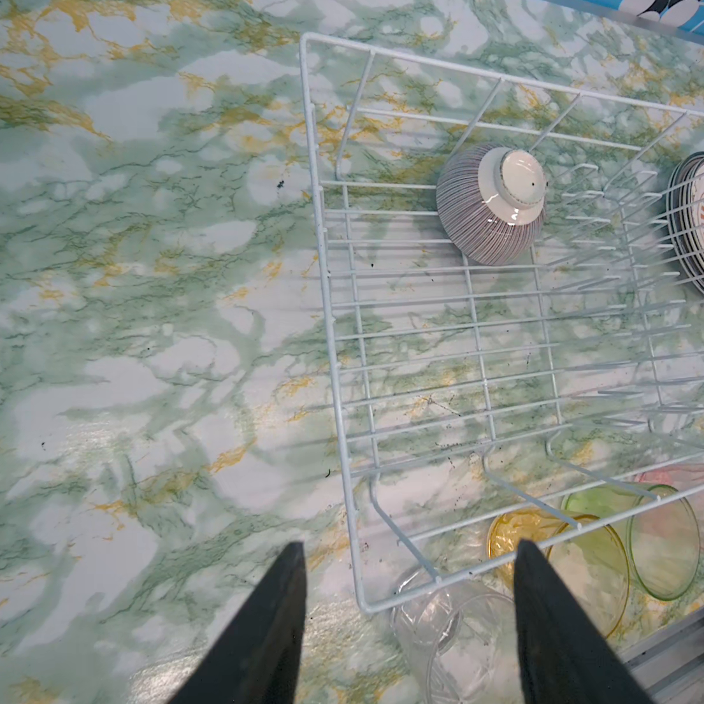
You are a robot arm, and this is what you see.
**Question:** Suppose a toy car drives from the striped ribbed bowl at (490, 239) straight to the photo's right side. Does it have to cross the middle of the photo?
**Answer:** No.

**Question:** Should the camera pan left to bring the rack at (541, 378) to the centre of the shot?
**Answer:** No.

